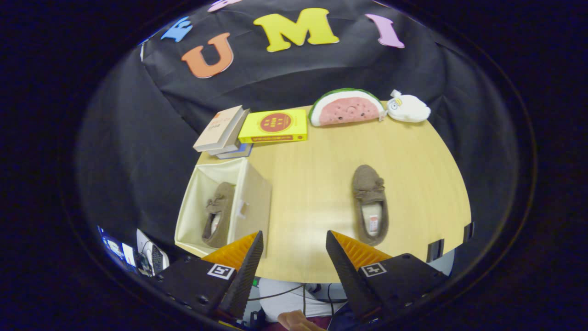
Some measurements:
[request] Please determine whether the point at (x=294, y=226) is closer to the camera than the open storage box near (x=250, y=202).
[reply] Nope.
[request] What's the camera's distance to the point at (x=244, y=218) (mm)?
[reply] 278 mm.
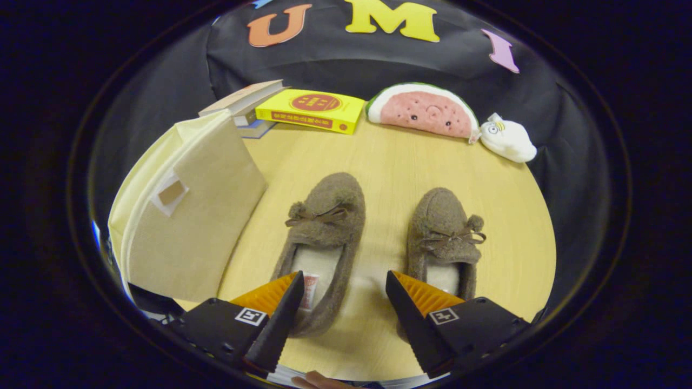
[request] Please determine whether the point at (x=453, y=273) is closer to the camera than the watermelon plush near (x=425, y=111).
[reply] Yep.
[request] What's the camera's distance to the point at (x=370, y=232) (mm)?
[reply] 233 mm.
